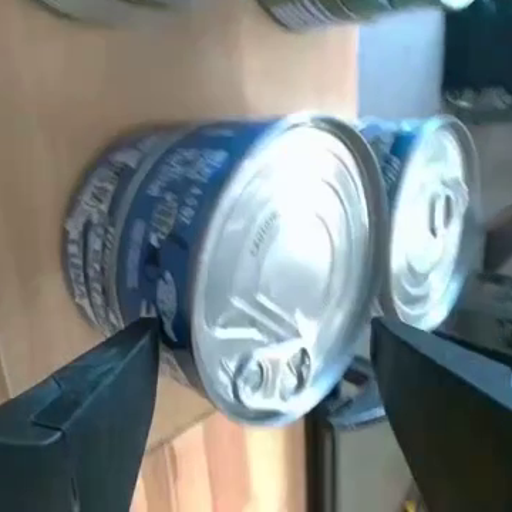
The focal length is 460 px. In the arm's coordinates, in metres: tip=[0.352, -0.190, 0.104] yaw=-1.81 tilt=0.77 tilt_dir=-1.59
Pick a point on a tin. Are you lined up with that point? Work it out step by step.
Tin: at (423, 148)
Where the gripper would land if lowered vertically: (254, 329)
Error right in the image: about 0.091 m
Error up in the image: about 0.045 m
Image right, in the arm's axes = (cos(yaw), sin(yaw)) = (cos(-1.81), sin(-1.81)) = (-0.237, -0.972)
Image up, in the arm's axes = (-sin(yaw), cos(yaw)) = (0.972, -0.237)
Move = error right * image right + error up * image up = 0.091 * (-0.237, -0.972) + 0.045 * (0.972, -0.237) = (0.022, -0.099) m
Goal = tip + move = (0.352, -0.190) + (0.022, -0.099) = (0.374, -0.289) m
Length of the move = sqrt(0.022^2 + (-0.099)^2) = 0.101 m
Lined up (within 0.02 m)? 0.101 >= 0.02, so no
